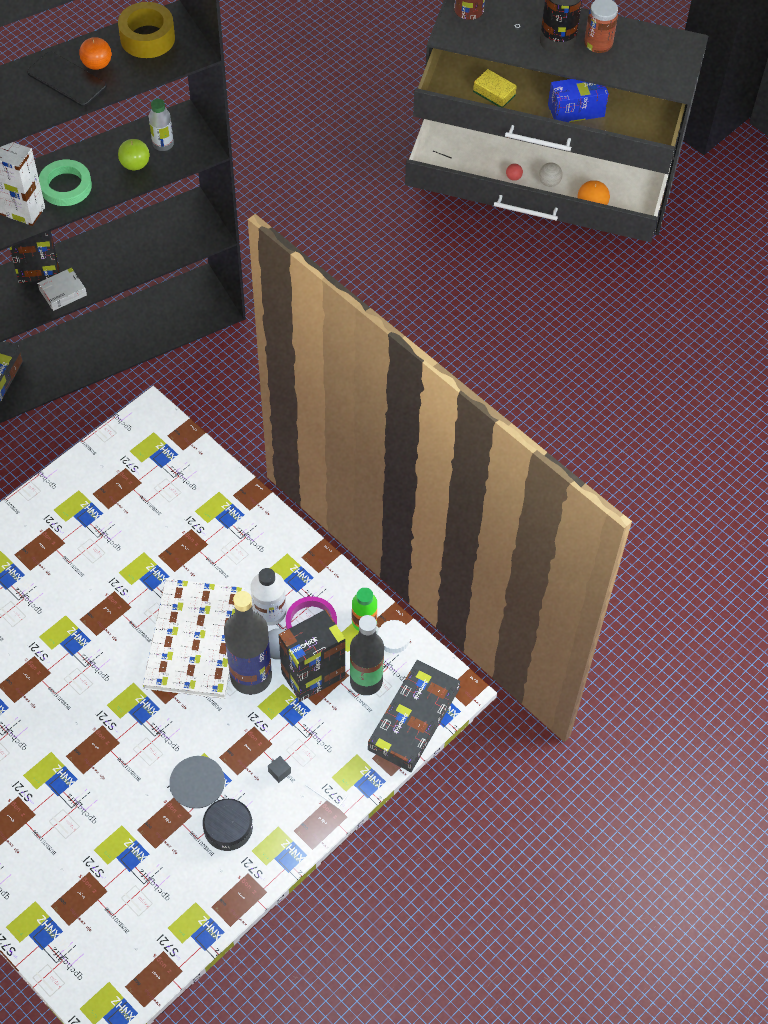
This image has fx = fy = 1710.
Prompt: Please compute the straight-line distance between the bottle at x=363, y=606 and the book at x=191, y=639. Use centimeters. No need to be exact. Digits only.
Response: 32

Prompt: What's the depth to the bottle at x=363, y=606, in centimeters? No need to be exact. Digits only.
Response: 308

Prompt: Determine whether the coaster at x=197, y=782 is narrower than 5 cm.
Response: No

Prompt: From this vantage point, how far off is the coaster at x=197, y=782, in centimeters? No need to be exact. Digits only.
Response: 300

